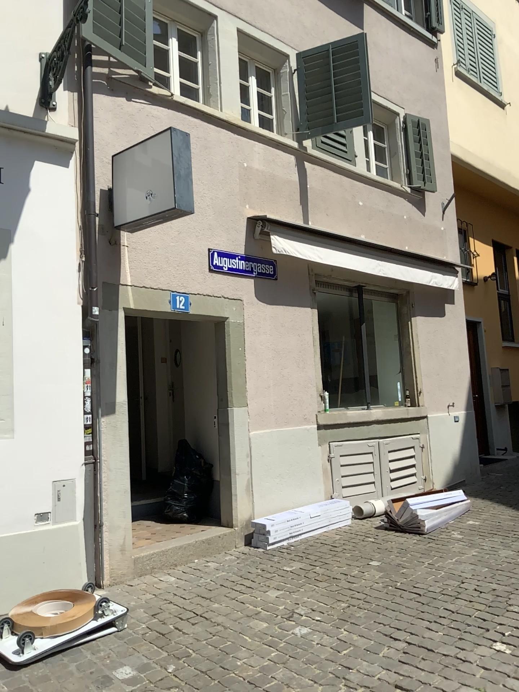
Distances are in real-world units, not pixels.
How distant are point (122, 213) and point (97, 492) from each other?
2.07 meters

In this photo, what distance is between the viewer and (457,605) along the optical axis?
3541 millimetres

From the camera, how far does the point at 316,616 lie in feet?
11.7

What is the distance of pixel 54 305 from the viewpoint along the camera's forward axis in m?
4.19

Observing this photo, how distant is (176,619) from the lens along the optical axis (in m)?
3.60

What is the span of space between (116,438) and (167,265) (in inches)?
60.8

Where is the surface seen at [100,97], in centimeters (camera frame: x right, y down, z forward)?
(-132, -203, 475)

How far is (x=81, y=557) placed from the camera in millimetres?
4125

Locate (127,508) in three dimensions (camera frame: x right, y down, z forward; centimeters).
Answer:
(-103, 126, 443)

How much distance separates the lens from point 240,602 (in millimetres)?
3820

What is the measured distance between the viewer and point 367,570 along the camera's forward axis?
14.2 feet

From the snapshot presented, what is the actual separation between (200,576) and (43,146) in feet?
11.3

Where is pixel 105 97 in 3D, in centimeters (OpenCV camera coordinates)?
(-129, -205, 479)

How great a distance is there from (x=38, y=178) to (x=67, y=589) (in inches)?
116

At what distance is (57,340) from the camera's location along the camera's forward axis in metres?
4.18

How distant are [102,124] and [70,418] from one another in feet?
7.87

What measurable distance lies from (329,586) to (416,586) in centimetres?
59

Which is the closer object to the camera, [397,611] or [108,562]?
[397,611]

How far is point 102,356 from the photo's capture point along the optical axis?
442cm
